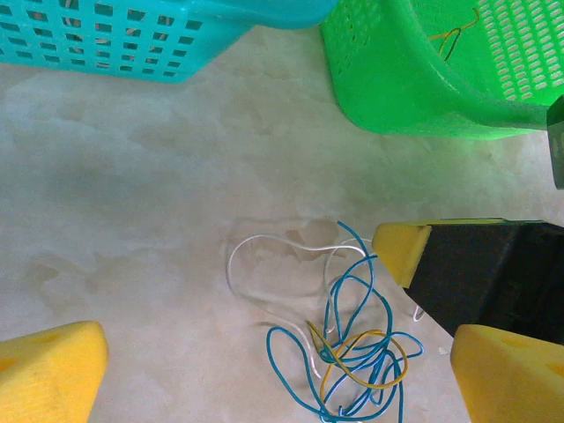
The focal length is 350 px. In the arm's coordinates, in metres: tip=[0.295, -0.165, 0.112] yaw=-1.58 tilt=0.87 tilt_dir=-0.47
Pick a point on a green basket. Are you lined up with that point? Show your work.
Green basket: pixel (500, 79)
Where the gripper would land, going straight down: (188, 329)
Gap right in the image ≈ 0.280 m
Gap up in the image ≈ 0.233 m
Image right, in the arm's axes = (cos(yaw), sin(yaw)) = (cos(-1.58), sin(-1.58)) = (-0.009, -1.000)
Image up, in the arm's axes = (-sin(yaw), cos(yaw)) = (1.000, -0.009)
Move = gap right * image right + gap up * image up = 0.280 * (-0.009, -1.000) + 0.233 * (1.000, -0.009) = (0.230, -0.282) m
New position = tip + move = (0.295, -0.165) + (0.230, -0.282) = (0.525, -0.447) m
Length of the move = sqrt(0.230^2 + (-0.282)^2) = 0.364 m
Lined up (within 0.02 m)? 0.364 >= 0.02, so no
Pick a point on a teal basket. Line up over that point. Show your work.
Teal basket: pixel (155, 40)
Where the gripper would land, going straight down: (188, 329)
Gap right in the image ≈ -0.038 m
Gap up in the image ≈ 0.117 m
Image right, in the arm's axes = (cos(yaw), sin(yaw)) = (cos(-1.58), sin(-1.58)) = (-0.009, -1.000)
Image up, in the arm's axes = (-sin(yaw), cos(yaw)) = (1.000, -0.009)
Move = gap right * image right + gap up * image up = -0.038 * (-0.009, -1.000) + 0.117 * (1.000, -0.009) = (0.117, 0.037) m
New position = tip + move = (0.295, -0.165) + (0.117, 0.037) = (0.412, -0.128) m
Length of the move = sqrt(0.117^2 + 0.037^2) = 0.123 m
Lined up to begin with (within 0.02 m)? 0.123 >= 0.02, so no
